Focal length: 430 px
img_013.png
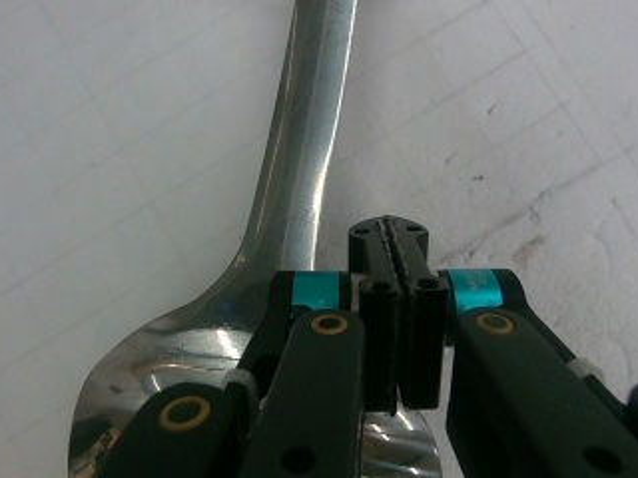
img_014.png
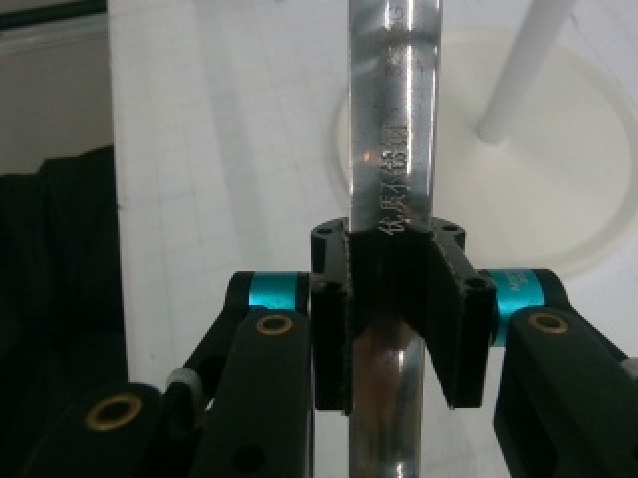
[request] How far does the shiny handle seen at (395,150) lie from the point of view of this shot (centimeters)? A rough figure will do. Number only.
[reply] 9
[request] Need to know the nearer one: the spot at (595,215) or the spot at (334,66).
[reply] spot at (595,215)
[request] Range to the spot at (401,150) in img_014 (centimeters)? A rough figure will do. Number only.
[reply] 9
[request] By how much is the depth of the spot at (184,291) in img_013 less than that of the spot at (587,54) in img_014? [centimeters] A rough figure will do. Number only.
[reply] 20
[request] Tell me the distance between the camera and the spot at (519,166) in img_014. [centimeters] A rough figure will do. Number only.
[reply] 27
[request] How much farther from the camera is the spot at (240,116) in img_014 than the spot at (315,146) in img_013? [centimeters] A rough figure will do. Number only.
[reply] 19
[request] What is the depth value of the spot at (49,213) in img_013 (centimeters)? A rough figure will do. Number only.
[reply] 14
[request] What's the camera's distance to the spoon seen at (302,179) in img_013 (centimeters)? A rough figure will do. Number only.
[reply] 13
